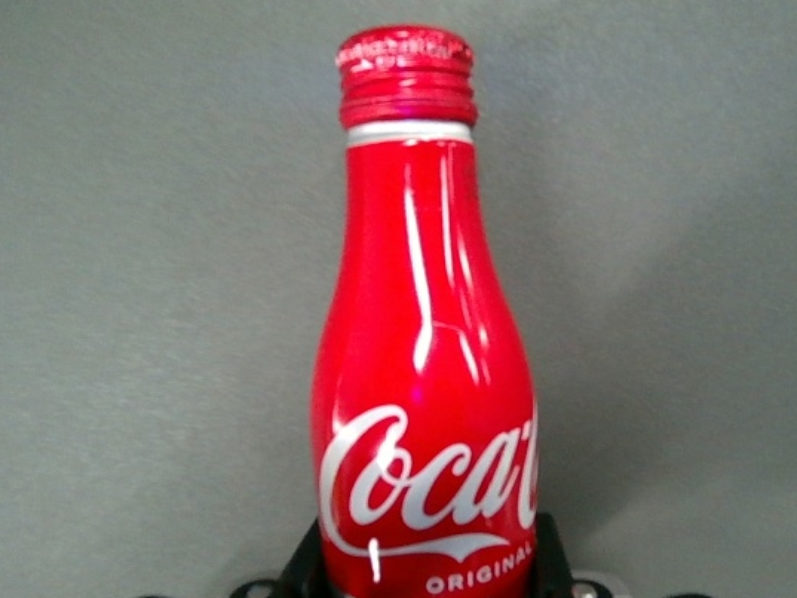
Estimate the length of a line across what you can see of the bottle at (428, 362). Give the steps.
Physical span ≈ 3.9 cm
Edges: (316, 362), (526, 362)
Span in the image = 526 - 316 = 210 px
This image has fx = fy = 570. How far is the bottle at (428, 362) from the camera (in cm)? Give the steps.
Distance = focal length × physical span / span in the image = 570 × 3.9 / 210 = 10.6 cm
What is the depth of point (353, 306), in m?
0.103
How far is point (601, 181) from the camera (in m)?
0.147
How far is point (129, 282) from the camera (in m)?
0.150
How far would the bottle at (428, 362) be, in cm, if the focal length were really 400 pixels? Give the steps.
Distance = focal length × physical span / span in the image = 400 × 3.9 / 210 = 7.4 cm
